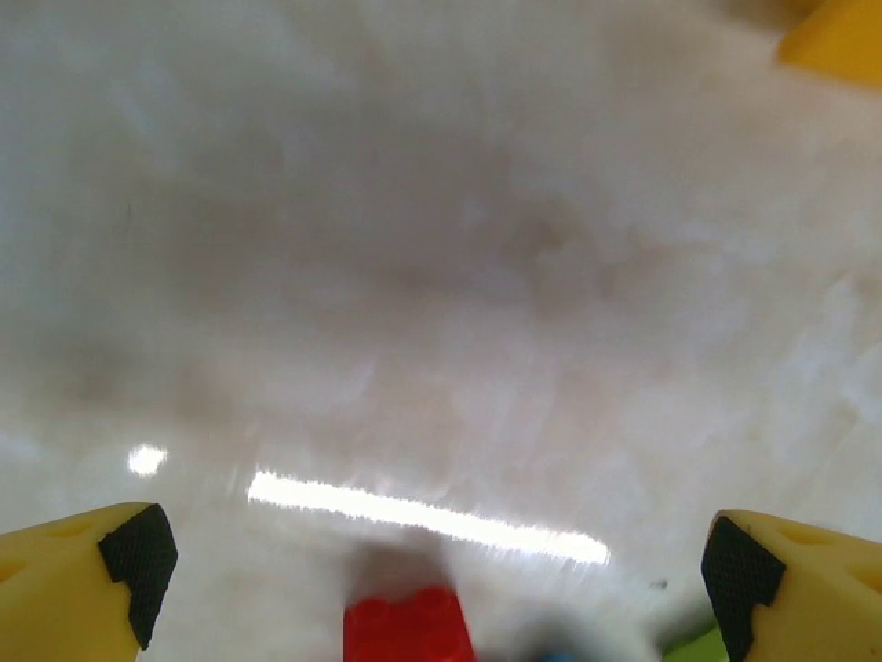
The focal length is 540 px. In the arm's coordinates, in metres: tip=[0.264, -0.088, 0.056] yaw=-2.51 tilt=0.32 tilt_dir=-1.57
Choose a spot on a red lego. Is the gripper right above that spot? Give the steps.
Red lego: pixel (407, 628)
Where the gripper would land: (401, 437)
Gap right in the picture ≈ 0.000 m
Gap up in the picture ≈ -0.044 m
Picture right, in the arm's axes = (cos(yaw), sin(yaw)) = (cos(-2.51), sin(-2.51)) = (-0.807, -0.590)
Picture up, in the arm's axes = (-sin(yaw), cos(yaw)) = (0.590, -0.807)
Move = gap right * picture right + gap up * picture up = 0.000 * (-0.807, -0.590) + (-0.044) * (0.590, -0.807) = (-0.026, 0.036) m
New position = tip + move = (0.264, -0.088) + (-0.026, 0.036) = (0.238, -0.052) m
Distance to move = sqrt((-0.026)^2 + 0.036^2) = 0.044 m
Lined up (within 0.02 m)? 0.044 >= 0.02, so no
